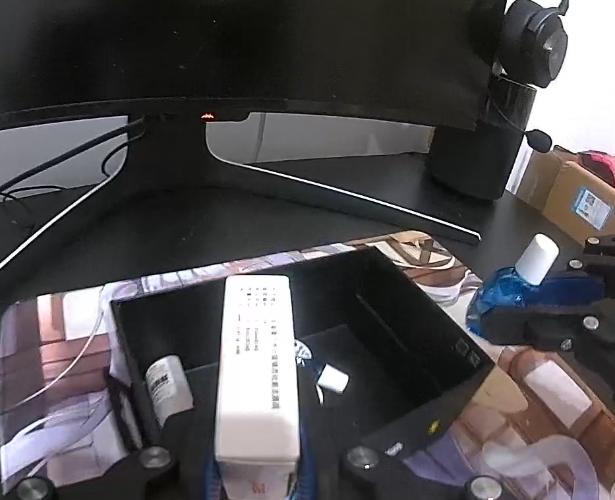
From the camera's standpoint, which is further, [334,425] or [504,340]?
[504,340]

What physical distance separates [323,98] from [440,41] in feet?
0.455

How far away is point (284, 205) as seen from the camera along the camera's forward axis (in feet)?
1.525

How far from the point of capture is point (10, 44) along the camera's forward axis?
171 millimetres

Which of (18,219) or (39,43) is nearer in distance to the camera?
(39,43)

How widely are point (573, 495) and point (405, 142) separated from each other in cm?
65.6

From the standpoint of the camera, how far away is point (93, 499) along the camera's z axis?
62 mm

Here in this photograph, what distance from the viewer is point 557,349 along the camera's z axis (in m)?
0.141

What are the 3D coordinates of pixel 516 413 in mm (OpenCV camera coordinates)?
(166, 121, 265)

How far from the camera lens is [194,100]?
0.258 meters

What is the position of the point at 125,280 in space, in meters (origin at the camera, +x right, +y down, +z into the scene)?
(-0.152, 0.024, 0.314)

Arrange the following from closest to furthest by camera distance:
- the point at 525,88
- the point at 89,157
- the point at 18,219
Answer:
the point at 18,219 → the point at 89,157 → the point at 525,88

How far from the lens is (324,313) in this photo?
29.0 cm

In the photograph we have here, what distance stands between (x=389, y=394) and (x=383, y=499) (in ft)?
0.688

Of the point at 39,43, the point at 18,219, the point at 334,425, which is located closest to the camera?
the point at 334,425

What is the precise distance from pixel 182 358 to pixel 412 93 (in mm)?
301

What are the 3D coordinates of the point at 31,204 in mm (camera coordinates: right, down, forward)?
(-316, -59, 389)

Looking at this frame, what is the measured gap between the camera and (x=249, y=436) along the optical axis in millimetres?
81

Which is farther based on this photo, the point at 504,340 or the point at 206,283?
the point at 206,283

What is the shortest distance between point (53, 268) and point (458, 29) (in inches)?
17.39

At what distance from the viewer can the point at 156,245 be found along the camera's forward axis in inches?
14.22

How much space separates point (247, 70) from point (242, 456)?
0.842 feet

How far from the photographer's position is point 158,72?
0.235m
